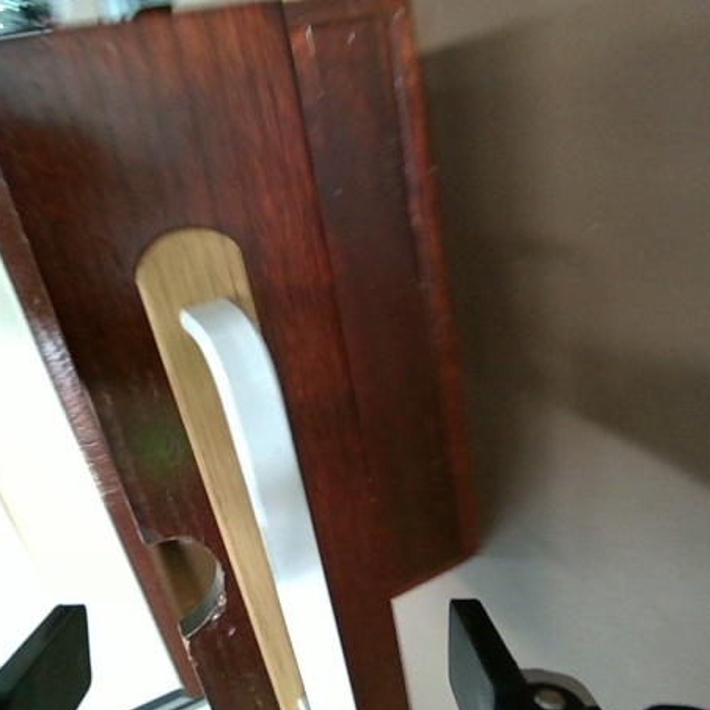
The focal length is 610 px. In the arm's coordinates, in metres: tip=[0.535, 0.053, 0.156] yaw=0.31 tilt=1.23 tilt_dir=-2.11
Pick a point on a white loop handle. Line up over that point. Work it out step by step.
White loop handle: pixel (270, 509)
Spot straight below the gripper: (688, 384)
Offset right in the image ≈ -0.013 m
Offset up in the image ≈ 0.011 m, after correcting for the viewing angle (in raw pixels, the point is below the landing spot)
Image right, in the arm's axes = (cos(yaw), sin(yaw)) = (cos(0.31), sin(0.31)) = (0.952, 0.305)
Image up, in the arm's axes = (-sin(yaw), cos(yaw)) = (-0.305, 0.952)
Move = offset right × image right + offset up × image up = -0.013 × (0.952, 0.305) + 0.011 × (-0.305, 0.952) = (-0.016, 0.007) m
New position = tip + move = (0.535, 0.053) + (-0.016, 0.007) = (0.519, 0.060) m
Length of the move = √((-0.016)² + 0.007²) = 0.017 m
Lined up to begin with (within 0.02 m)? 0.017 < 0.02, so yes
